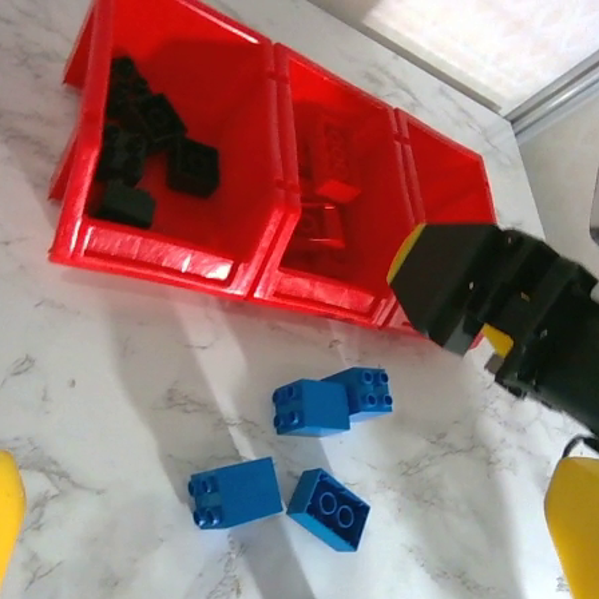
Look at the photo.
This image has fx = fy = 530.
<question>Find: distance between gripper tips and the translucent red plastic bin at column 332, row 173. A rough figure will do.</question>
<answer>328 millimetres</answer>
<question>how much sideways and how much vertical for the gripper to target the larger blue brick at column 241, row 494
A rough figure will do.</question>
<answer>24 millimetres left; 152 millimetres down</answer>
<question>how far do the fingers have to go forward to get to the larger blue brick at column 241, row 494
A rough figure will do.</question>
<answer>133 millimetres</answer>
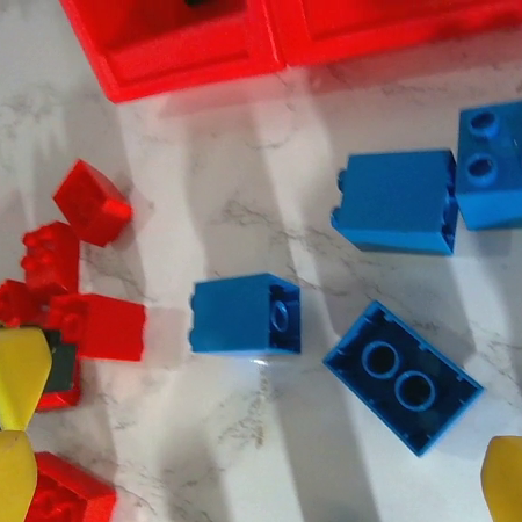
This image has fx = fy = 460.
<question>Find: distance between gripper tips and the blue lego at column 414, row 389. A rough figure will do.</question>
<answer>88 millimetres</answer>
<question>how much sideways and how much vertical for the gripper to target the red lego at column 89, row 202
A rough figure will do.</question>
<answer>102 millimetres left; 2 millimetres up</answer>
<question>how far do the fingers have to go forward to get to the red lego at column 89, row 202
A rough figure will do.</question>
<answer>195 millimetres</answer>
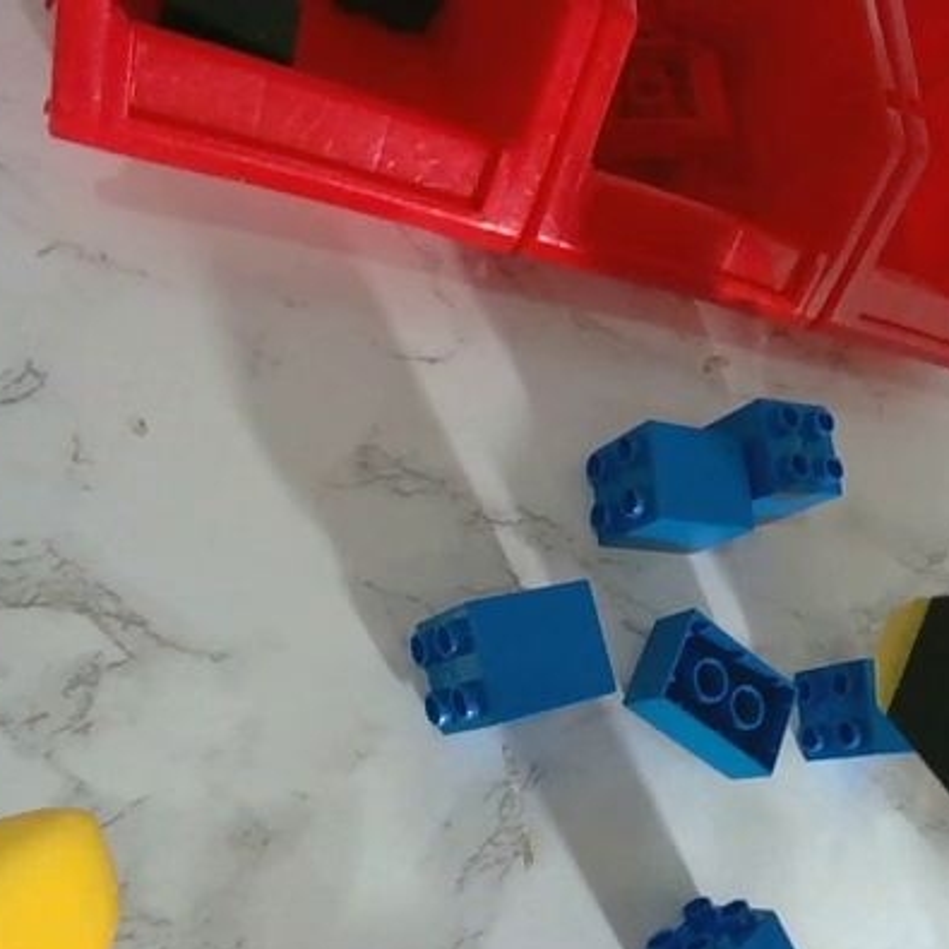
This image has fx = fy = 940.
<question>Find: distance between gripper tips and the larger blue brick at column 517, row 654. A rough figure will do.</question>
<answer>143 millimetres</answer>
<question>how much sideways and how much vertical for the gripper to target the translucent red plastic bin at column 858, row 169
A rough figure will do.</question>
<answer>88 millimetres right; 36 millimetres up</answer>
<question>how far do the fingers have to go forward to get to the translucent red plastic bin
A rough figure will do.</question>
<answer>269 millimetres</answer>
